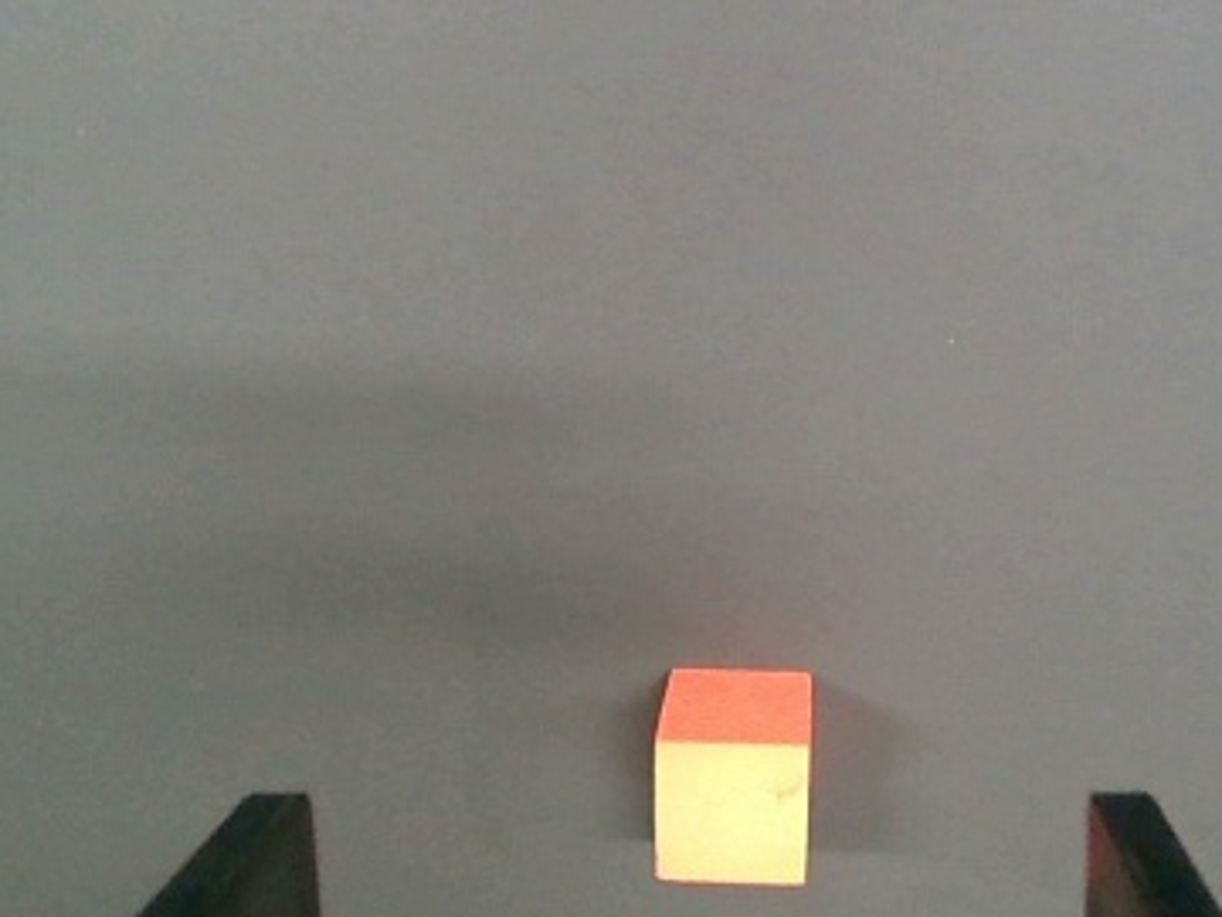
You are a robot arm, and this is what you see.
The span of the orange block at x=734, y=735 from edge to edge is 59 mm.
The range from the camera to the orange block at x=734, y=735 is 515 mm.
